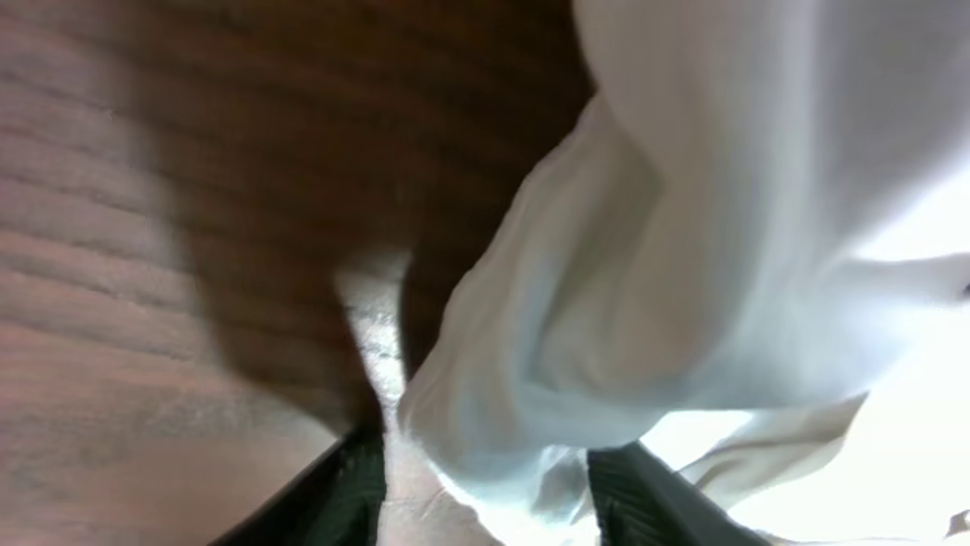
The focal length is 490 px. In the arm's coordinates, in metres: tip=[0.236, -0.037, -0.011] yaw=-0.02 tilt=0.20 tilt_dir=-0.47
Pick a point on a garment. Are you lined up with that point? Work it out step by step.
Garment: pixel (722, 270)
Going straight down, the gripper lands at: (483, 448)
Gap right in the image: about 0.028 m
Gap up in the image: about 0.047 m
Image right, in the arm's axes = (cos(yaw), sin(yaw)) = (cos(-0.02), sin(-0.02)) = (1.000, -0.020)
Image up, in the arm's axes = (-sin(yaw), cos(yaw)) = (0.020, 1.000)
Move = gap right * image right + gap up * image up = 0.028 * (1.000, -0.020) + 0.047 * (0.020, 1.000) = (0.029, 0.046) m
New position = tip + move = (0.236, -0.037) + (0.029, 0.046) = (0.265, 0.009) m
Length of the move = sqrt(0.029^2 + 0.046^2) = 0.054 m
Lined up (within 0.02 m)? 0.054 >= 0.02, so no
